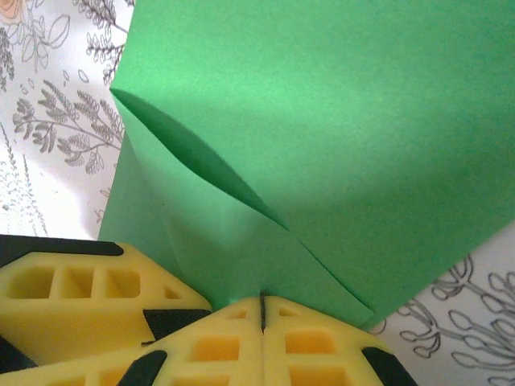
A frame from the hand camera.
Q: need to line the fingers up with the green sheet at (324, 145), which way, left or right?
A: right
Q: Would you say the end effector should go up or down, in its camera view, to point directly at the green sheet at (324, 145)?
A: up
